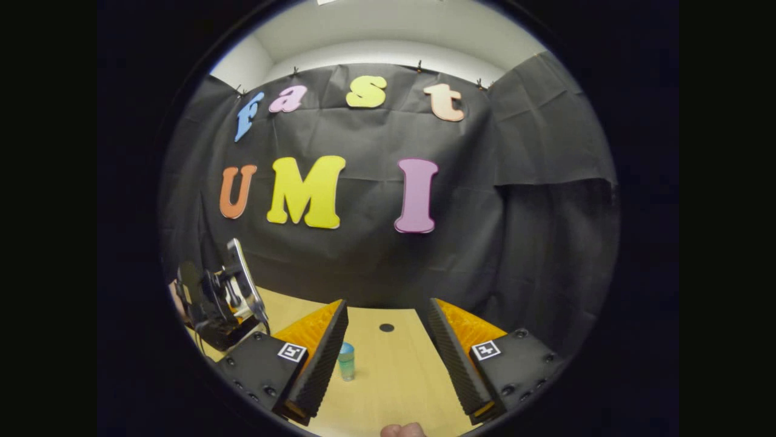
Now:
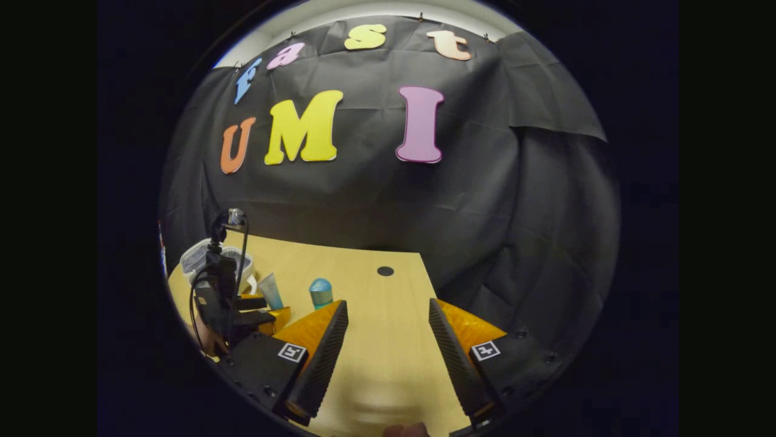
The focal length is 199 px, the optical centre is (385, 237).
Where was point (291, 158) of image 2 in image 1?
[294, 220]
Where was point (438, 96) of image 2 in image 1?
[433, 168]
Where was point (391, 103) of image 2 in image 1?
[390, 175]
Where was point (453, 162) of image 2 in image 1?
[445, 228]
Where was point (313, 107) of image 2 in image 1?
[316, 172]
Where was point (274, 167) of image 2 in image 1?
[277, 225]
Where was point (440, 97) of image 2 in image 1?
[435, 168]
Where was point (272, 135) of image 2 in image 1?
[275, 193]
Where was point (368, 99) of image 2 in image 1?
[369, 168]
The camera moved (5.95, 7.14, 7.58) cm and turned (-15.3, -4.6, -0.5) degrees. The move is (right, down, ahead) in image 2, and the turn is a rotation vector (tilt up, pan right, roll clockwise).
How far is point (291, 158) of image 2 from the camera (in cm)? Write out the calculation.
Match in image 1: (294, 220)
Lens distortion: too large to triangulate
Depth by eye ≈ 70.6 cm
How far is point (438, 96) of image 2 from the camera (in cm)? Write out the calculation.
Match in image 1: (433, 168)
Lens distortion: too large to triangulate
Depth by eye ≈ 59.8 cm
